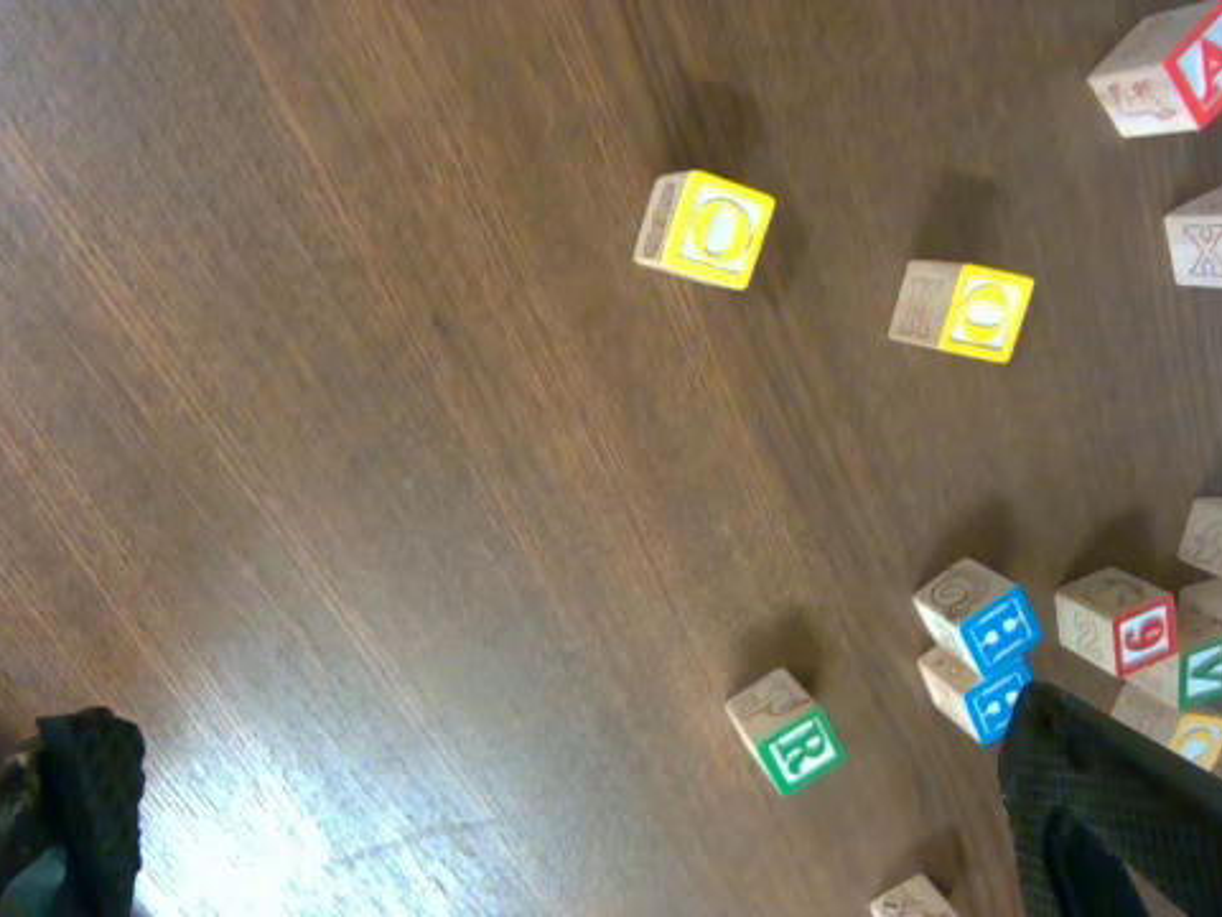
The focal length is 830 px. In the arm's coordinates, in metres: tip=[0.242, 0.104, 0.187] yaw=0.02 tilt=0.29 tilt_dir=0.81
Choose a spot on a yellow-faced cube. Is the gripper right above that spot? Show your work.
Yellow-faced cube: at (701, 240)
Spot straight below the gripper: (424, 413)
Gap right in the picture ≈ 0.085 m
Gap up in the picture ≈ 0.058 m
Picture right, in the arm's axes = (cos(yaw), sin(yaw)) = (cos(0.02), sin(0.02)) = (1.000, 0.020)
Picture up, in the arm's axes = (-sin(yaw), cos(yaw)) = (-0.020, 1.000)
Move = gap right × picture right + gap up × picture up = 0.085 × (1.000, 0.020) + 0.058 × (-0.020, 1.000) = (0.084, 0.060) m
New position = tip + move = (0.242, 0.104) + (0.084, 0.060) = (0.326, 0.164) m
Length of the move = √(0.084² + 0.060²) = 0.103 m
Lined up (within 0.02 m)? 0.103 ≥ 0.02, so no
